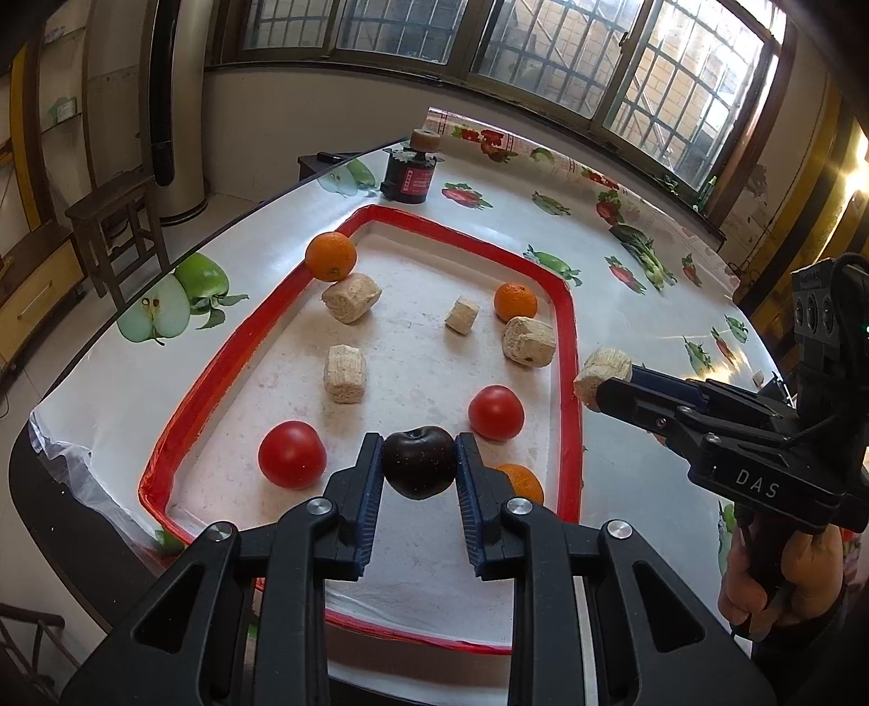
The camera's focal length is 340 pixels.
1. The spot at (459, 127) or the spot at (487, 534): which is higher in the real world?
The spot at (487, 534)
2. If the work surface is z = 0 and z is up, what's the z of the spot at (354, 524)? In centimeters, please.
About 8.9 centimeters
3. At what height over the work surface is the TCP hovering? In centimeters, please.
About 5.4 centimeters
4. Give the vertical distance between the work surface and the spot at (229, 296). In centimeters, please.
About 0.0 centimeters
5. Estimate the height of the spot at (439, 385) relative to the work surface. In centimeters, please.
About 0.0 centimeters
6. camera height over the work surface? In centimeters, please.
About 17.4 centimeters
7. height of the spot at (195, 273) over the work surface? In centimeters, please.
About 1.8 centimeters
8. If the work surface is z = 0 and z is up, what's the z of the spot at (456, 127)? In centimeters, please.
About 6.8 centimeters
